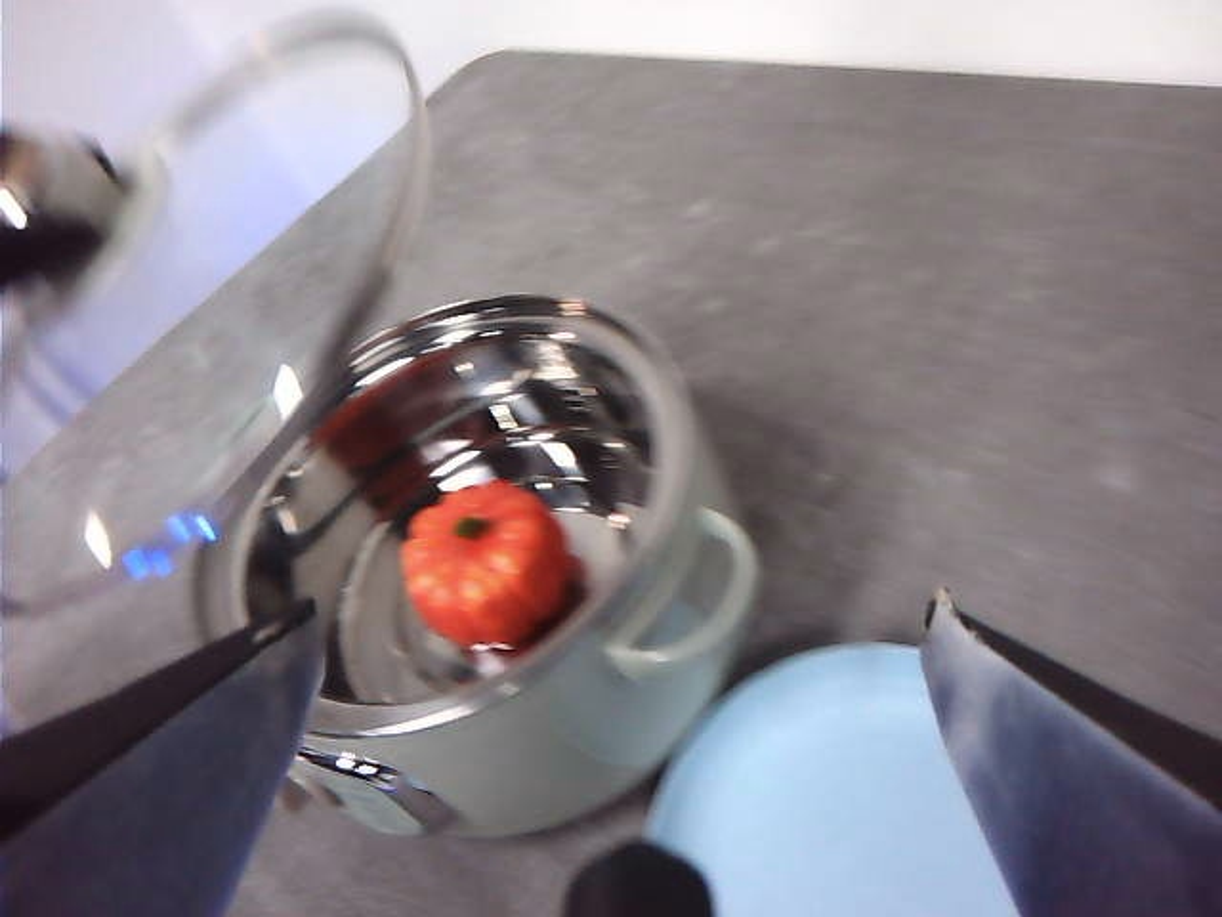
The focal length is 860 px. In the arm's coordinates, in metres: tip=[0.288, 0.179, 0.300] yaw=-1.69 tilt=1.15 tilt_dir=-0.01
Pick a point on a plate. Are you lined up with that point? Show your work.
Plate: at (821, 801)
Spot straight below the gripper: below the image
Gap right in the image ≈ 0.023 m
Gap up in the image ≈ 0.080 m
Image right, in the arm's axes = (cos(yaw), sin(yaw)) = (cos(-1.69), sin(-1.69)) = (-0.119, -0.993)
Image up, in the arm's axes = (-sin(yaw), cos(yaw)) = (0.993, -0.119)
Move = gap right × image right + gap up × image up = 0.023 × (-0.119, -0.993) + 0.080 × (0.993, -0.119) = (0.077, -0.032) m
Target = tip + move = (0.288, 0.179) + (0.077, -0.032) = (0.365, 0.147) m
Distance to move = √(0.077² + (-0.032)²) = 0.083 m
Lined up (within 0.02 m)? 0.083 ≥ 0.02, so no
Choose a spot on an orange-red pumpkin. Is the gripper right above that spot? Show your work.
Orange-red pumpkin: at (485, 564)
Spot straight below the gripper: below the image
Gap right in the image ≈ -0.105 m
Gap up in the image ≈ 0.156 m
Image right, in the arm's axes = (cos(yaw), sin(yaw)) = (cos(-1.69), sin(-1.69)) = (-0.119, -0.993)
Image up, in the arm's axes = (-sin(yaw), cos(yaw)) = (0.993, -0.119)
Move = gap right × image right + gap up × image up = -0.105 × (-0.119, -0.993) + 0.156 × (0.993, -0.119) = (0.167, 0.086) m
Target = tip + move = (0.288, 0.179) + (0.167, 0.086) = (0.455, 0.265) m
Distance to move = √(0.167² + 0.086²) = 0.188 m
Lined up (within 0.02 m)? 0.188 ≥ 0.02, so no
